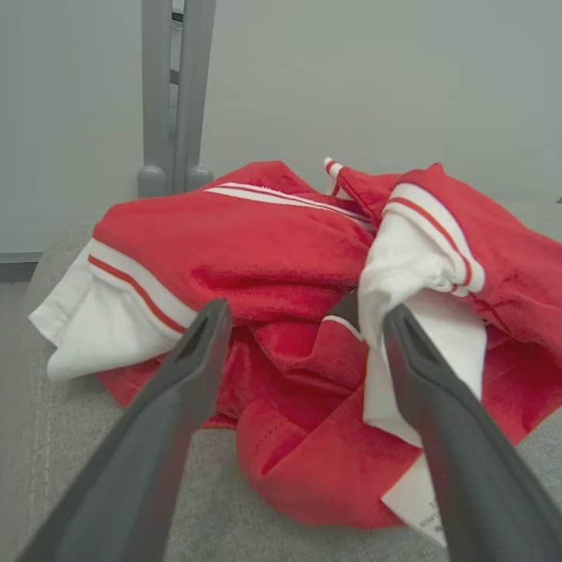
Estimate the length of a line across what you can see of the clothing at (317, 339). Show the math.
Physical span ≈ 14.5 cm
Edge pixels: (242, 468), (416, 171)
Span in the image = √((416 − 242)² + (468 − 171)²) = 344 px
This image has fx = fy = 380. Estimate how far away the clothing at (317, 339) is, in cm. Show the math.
Depth = focal length × physical span / span in the image = 380 × 14.5 / 344 = 16.0 cm
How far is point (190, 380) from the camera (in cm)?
8.0
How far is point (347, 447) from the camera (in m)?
0.138
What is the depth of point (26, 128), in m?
0.473
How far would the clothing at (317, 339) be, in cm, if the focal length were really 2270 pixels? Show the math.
Depth = focal length × physical span / span in the image = 2270 × 14.5 / 344 = 95.7 cm
